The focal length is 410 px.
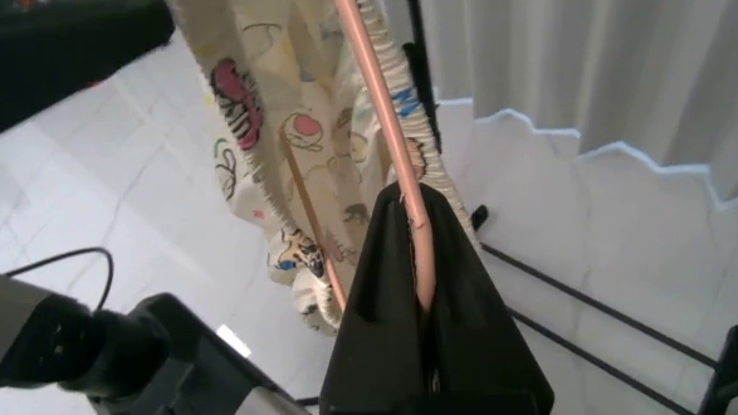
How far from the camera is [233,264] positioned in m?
1.45

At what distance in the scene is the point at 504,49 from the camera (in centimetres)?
137.6

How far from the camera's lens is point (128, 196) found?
182.0 centimetres

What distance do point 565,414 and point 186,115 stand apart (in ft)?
6.63

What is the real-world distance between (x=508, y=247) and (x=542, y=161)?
0.37m

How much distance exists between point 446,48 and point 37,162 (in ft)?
7.41

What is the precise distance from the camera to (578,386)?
0.98 meters

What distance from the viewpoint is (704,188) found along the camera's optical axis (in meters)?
1.20

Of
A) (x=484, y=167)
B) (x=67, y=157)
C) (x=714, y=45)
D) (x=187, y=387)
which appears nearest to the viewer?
(x=187, y=387)

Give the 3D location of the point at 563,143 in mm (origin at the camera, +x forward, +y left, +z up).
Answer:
(1424, -693, 226)

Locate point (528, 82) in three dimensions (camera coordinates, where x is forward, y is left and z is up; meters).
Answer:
(1.403, -0.559, 0.438)

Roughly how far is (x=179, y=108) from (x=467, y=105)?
4.786 feet

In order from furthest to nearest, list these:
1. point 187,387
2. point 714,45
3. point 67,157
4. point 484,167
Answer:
point 67,157
point 484,167
point 714,45
point 187,387

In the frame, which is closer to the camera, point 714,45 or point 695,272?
point 714,45

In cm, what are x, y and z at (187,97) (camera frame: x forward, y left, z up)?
(213.8, 95.3, 58.1)

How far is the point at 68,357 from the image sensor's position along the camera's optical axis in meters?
0.39

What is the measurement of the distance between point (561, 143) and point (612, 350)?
0.72m

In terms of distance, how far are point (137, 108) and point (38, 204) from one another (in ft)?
2.23

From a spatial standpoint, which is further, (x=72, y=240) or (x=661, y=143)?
(x=72, y=240)

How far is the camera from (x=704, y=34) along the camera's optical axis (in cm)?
93.4

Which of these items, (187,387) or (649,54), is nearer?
(187,387)

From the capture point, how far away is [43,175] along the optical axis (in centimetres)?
212.7

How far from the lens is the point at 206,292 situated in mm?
1413
